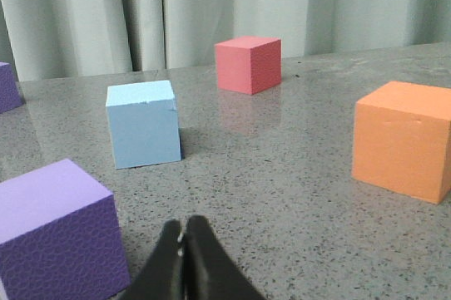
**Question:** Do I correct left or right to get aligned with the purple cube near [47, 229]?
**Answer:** left

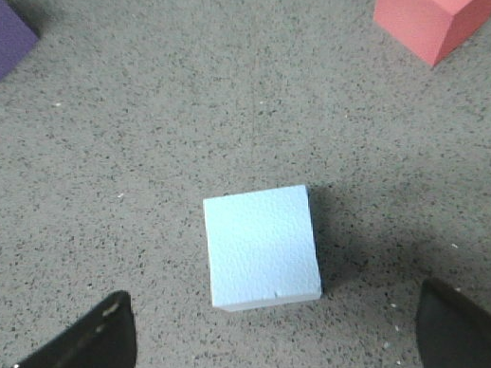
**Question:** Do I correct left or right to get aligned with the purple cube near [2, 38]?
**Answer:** left

